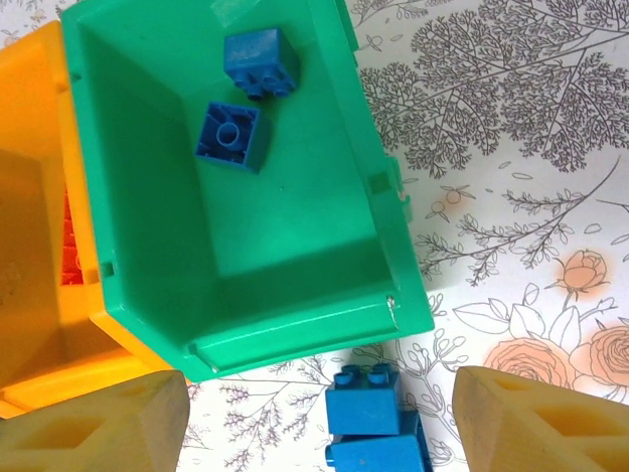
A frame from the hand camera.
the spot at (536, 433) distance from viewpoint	6.1 cm
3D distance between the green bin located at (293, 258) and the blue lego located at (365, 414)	8.7 cm
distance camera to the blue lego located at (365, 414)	17.0 cm
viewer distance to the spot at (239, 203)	22.8 cm
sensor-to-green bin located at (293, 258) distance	21.6 cm
